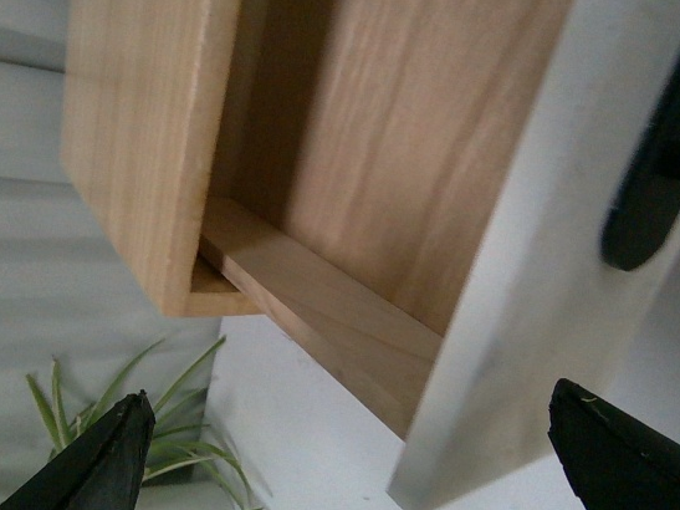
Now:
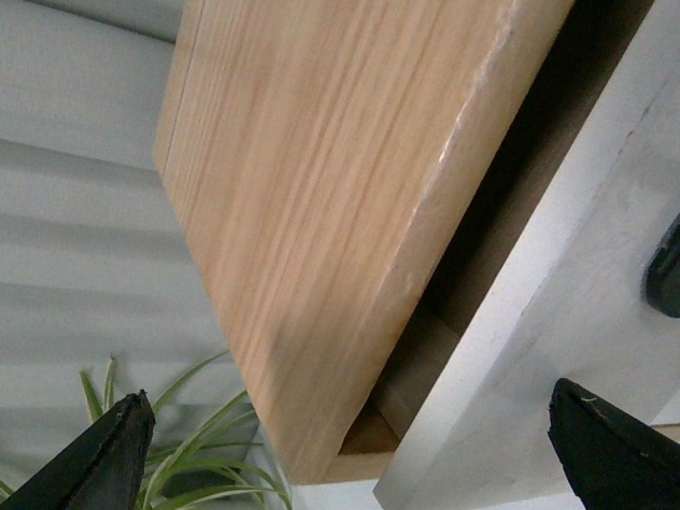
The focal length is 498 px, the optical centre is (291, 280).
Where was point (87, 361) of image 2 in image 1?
[31, 366]
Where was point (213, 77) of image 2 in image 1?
[92, 86]
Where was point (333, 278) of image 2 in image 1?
[164, 176]
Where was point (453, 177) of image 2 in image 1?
[203, 95]
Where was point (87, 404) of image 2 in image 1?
[38, 409]
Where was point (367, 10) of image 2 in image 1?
[159, 16]
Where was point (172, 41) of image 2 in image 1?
[64, 71]
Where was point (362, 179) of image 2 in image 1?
[168, 112]
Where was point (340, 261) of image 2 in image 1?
[165, 165]
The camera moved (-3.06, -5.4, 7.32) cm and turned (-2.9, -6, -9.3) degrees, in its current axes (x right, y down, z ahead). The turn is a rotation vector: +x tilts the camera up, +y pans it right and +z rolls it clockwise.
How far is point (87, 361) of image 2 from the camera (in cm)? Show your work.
In image 1: (31, 366)
Lens distortion: small
Without the rotation = (31, 366) rotated by (2.9, 6, 9.3) degrees = (87, 300)
Shift in y = 300 - 361 = -61 px
Pixels from centre = 300 - 280 = 20 px
Depth = (focal length * move down - pixels from centre * move ahead) / shift = (498 * (-5.4) - 20 * 7.32) / (-61) = (-2689.2 - 146.4) / (-61) = -2835.6 / (-61) = 46.5 cm
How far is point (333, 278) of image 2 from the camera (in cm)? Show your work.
In image 1: (164, 176)
Lens distortion: small
Without the rotation = (164, 176) rotated by (2.9, 6, 9.3) degrees = (237, 137)
Shift in y = 137 - 278 = -141 px
Pixels from centre = 137 - 280 = -143 px
Depth = (focal length * move down - pixels from centre * move ahead) / shift = (498 * (-5.4) - (-143) * 7.32) / (-141) = (-2689.2 - (-1046.76)) / (-141) = -1642.44 / (-141) = 11.6 cm
